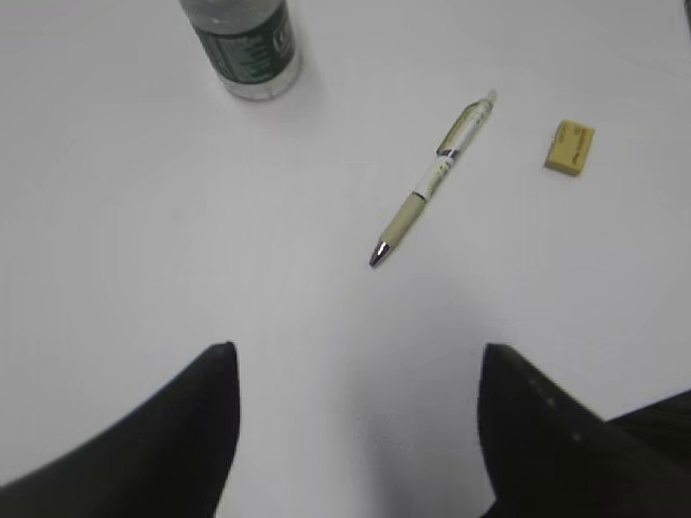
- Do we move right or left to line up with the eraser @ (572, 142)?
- Right.
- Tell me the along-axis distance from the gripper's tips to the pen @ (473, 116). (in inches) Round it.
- Approx. 10 in.
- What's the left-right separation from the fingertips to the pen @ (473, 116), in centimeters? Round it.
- 8 cm right.
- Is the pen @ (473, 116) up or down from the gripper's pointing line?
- Up.
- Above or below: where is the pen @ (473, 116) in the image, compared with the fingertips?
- Above.
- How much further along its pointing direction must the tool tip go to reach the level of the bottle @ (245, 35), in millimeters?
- Approx. 223 mm.
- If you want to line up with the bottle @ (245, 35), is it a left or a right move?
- Left.
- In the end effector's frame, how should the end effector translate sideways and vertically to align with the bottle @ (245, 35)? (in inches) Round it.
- 2 in left, then 3 in up.
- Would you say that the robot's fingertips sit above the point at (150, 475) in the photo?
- Yes.
